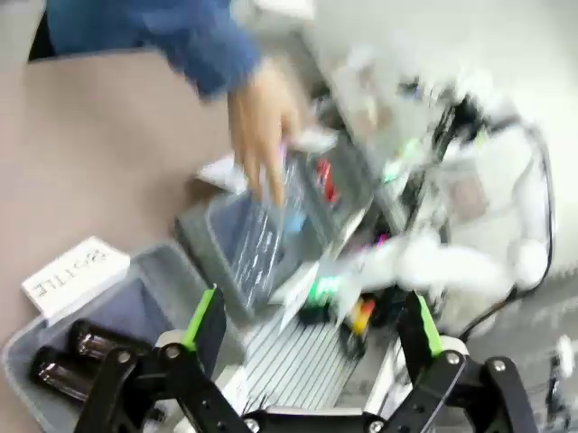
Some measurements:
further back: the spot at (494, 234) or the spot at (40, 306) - the spot at (494, 234)
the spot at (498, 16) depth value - 235 centimetres
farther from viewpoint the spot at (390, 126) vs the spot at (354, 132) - the spot at (390, 126)
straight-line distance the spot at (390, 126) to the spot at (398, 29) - 132 centimetres
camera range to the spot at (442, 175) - 284 centimetres
